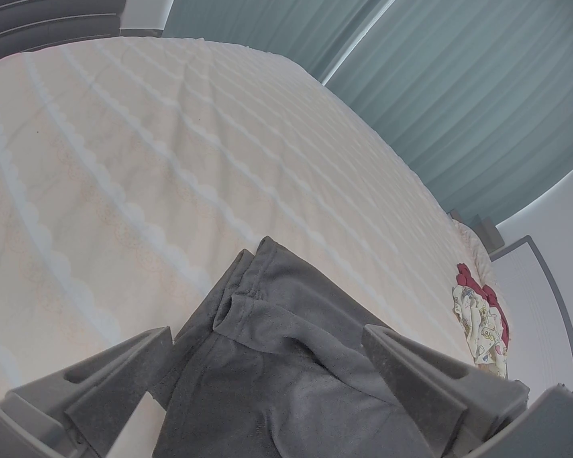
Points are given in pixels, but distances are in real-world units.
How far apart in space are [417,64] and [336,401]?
1680 millimetres

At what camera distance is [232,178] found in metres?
0.25

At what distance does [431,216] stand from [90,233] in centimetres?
107.5

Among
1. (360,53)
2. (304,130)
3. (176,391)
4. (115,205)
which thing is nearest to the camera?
(176,391)

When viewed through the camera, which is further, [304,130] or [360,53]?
[360,53]

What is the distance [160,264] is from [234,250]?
0.07 m

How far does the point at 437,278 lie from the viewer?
0.50 m

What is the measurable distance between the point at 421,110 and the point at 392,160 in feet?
2.24

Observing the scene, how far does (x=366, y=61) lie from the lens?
1103mm

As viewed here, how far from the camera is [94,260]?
0.12 metres

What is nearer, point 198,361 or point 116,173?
point 198,361

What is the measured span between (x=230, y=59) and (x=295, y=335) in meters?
0.72

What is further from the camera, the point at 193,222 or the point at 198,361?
the point at 193,222

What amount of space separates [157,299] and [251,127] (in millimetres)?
311

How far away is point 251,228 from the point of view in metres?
0.23

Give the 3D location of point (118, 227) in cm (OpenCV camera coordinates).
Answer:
(-14.0, -0.1, 14.2)

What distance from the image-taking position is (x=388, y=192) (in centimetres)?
59.2

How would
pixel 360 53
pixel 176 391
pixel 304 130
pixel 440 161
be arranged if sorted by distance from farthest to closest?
pixel 440 161, pixel 360 53, pixel 304 130, pixel 176 391

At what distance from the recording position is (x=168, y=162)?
204mm

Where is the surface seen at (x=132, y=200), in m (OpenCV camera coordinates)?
(-0.141, -0.027, 0.161)

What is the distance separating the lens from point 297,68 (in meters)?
0.97

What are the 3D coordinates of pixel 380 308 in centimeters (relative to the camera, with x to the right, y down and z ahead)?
(14.2, 11.9, 29.2)

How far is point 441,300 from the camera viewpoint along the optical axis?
0.46 meters
